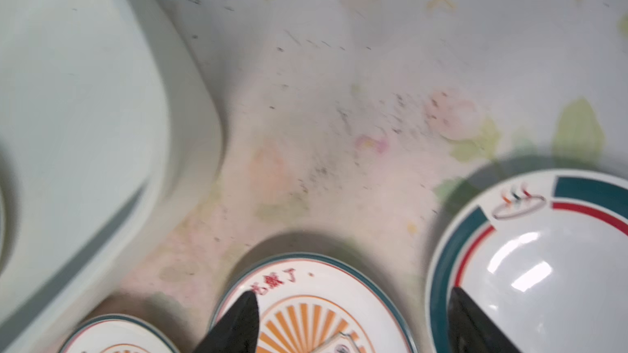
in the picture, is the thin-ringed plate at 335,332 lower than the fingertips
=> Yes.
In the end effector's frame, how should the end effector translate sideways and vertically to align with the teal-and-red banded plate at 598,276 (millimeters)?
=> Right by 176 mm; down by 75 mm.
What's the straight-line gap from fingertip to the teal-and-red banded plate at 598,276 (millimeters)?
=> About 204 mm.
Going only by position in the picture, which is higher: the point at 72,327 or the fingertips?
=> The fingertips.
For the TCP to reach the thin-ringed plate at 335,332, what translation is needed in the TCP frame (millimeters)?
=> Left by 9 mm; down by 143 mm; forward by 76 mm.
